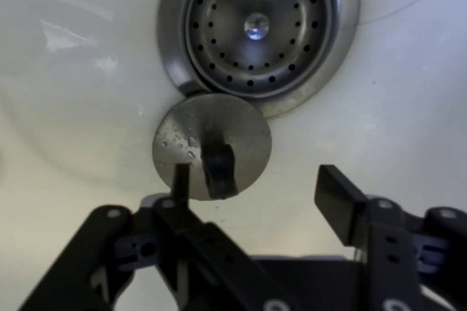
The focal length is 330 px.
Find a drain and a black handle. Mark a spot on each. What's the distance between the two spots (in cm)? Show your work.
Drain: at (255, 55), depth ≈ 19.3 cm
Black handle: at (218, 171), depth ≈ 18.1 cm
Offset across the image ≈ 7.0 cm
Depth offset = 19.3 - 18.1 = 1.2 cm
Straight-line distance = √(offset across the image² + depth offset²) = √(7.0² + 1.2²) = 7.1 cm
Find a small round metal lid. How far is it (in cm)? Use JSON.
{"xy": [175, 140], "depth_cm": 20.2}
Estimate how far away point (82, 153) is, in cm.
21.6
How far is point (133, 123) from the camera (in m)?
0.207
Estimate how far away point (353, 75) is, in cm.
20.1
